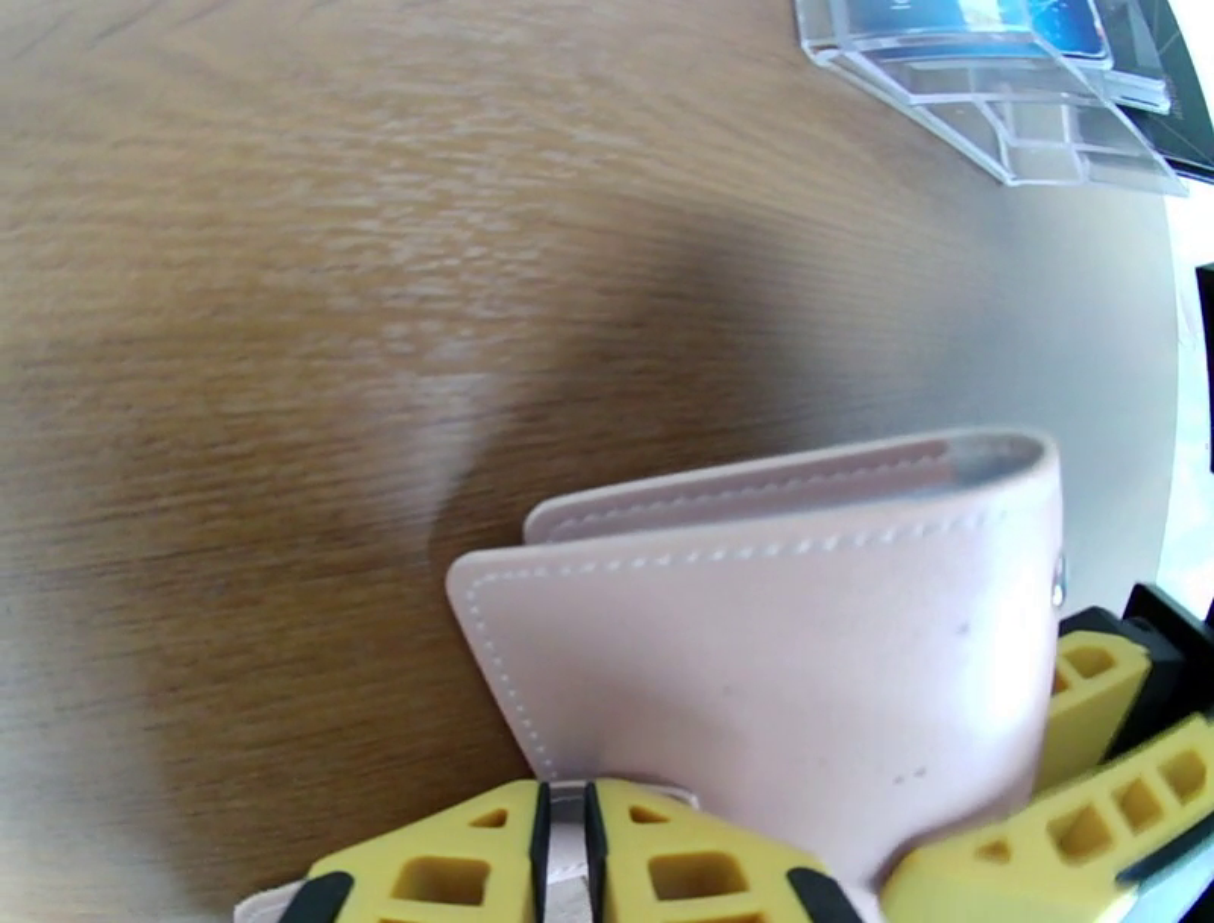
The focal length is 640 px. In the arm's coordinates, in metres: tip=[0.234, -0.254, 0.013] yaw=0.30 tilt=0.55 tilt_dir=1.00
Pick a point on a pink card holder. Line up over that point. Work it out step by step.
Pink card holder: pixel (806, 639)
Going straight down, the gripper lands at: (580, 777)
Offset right in the image ≈ 0.011 m
Offset up in the image ≈ 0.034 m
Image right, in the arm's axes = (cos(yaw), sin(yaw)) = (cos(0.30), sin(0.30)) = (0.955, 0.296)
Image up, in the arm's axes = (-sin(yaw), cos(yaw)) = (-0.296, 0.955)
Move = offset right × image right + offset up × image up = 0.011 × (0.955, 0.296) + 0.034 × (-0.296, 0.955) = (0.000, 0.036) m
New position = tip + move = (0.234, -0.254) + (0.000, 0.036) = (0.234, -0.218) m
Length of the move = √(0.000² + 0.036²) = 0.036 m
Lined up before moving (within 0.02 m)? 0.036 ≥ 0.02, so no
